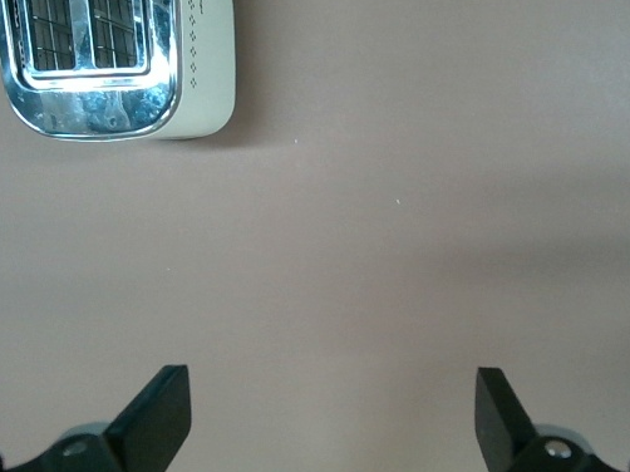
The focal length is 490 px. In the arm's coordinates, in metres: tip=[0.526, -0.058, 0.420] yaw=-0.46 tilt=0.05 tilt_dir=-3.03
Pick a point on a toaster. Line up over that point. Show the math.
Toaster: at (112, 3)
Where the gripper would land: (370, 222)
Gap right in the picture ≈ -0.213 m
Gap up in the picture ≈ 0.216 m
Picture right, in the arm's axes = (cos(yaw), sin(yaw)) = (cos(-0.46), sin(-0.46)) = (0.896, -0.444)
Picture up, in the arm's axes = (-sin(yaw), cos(yaw)) = (0.444, 0.896)
Move = gap right × picture right + gap up × picture up = -0.213 × (0.896, -0.444) + 0.216 × (0.444, 0.896) = (-0.095, 0.288) m
New position = tip + move = (0.526, -0.058) + (-0.095, 0.288) = (0.431, 0.230) m
Distance to move = √((-0.095)² + 0.288²) = 0.303 m
Lined up to begin with (within 0.02 m)? 0.303 ≥ 0.02, so no
